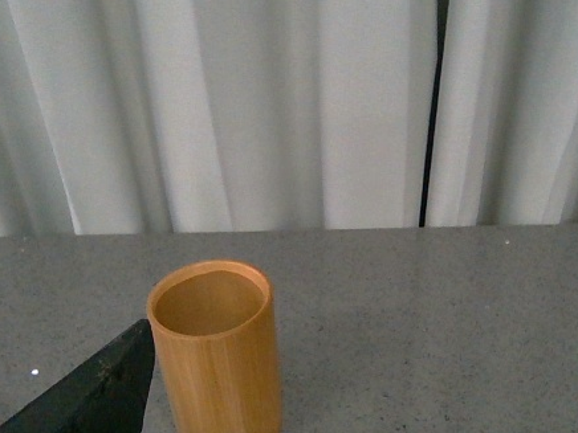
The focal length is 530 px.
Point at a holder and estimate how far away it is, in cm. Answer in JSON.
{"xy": [215, 363], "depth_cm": 31.7}
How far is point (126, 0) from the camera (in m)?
0.554
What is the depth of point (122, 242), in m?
0.636
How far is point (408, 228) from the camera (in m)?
0.654
